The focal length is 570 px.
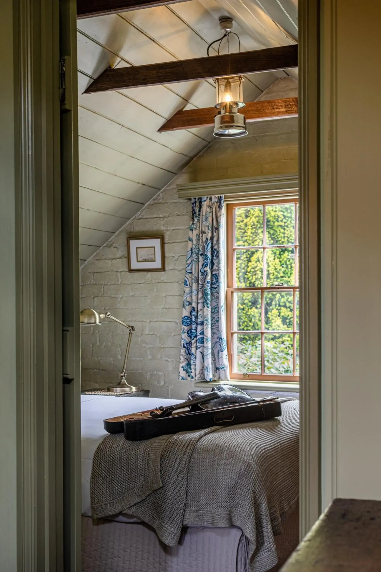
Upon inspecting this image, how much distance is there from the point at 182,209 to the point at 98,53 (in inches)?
74.6

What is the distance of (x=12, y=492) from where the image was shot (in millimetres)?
1479

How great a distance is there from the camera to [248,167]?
15.6 ft

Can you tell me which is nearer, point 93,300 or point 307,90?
point 307,90

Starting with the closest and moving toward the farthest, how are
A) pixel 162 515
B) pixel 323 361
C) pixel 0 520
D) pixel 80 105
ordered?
pixel 323 361
pixel 0 520
pixel 162 515
pixel 80 105

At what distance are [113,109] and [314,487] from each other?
3.06m

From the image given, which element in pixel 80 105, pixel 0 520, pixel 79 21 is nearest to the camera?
pixel 0 520

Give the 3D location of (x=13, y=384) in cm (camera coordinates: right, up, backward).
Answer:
(-47, -26, -149)

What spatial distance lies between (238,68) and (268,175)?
1.43 metres

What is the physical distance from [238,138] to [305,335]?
12.5 ft

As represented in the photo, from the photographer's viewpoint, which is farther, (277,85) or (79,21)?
(277,85)

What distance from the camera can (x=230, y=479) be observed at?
211 centimetres

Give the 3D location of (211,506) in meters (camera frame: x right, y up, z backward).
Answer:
(0.08, -0.82, -2.09)

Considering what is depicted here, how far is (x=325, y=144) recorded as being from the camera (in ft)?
3.88

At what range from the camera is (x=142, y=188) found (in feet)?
15.8

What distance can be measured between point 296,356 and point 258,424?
2.11m

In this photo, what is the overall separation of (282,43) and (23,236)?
2.78m

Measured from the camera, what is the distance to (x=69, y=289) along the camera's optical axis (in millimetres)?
1643

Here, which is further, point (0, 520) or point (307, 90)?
point (0, 520)

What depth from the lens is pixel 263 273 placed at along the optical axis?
187 inches

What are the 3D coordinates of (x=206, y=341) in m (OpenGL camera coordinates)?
(0.13, -0.46, -4.64)

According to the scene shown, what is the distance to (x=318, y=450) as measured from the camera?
1.20 m

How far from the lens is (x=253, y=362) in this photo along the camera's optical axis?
474 centimetres
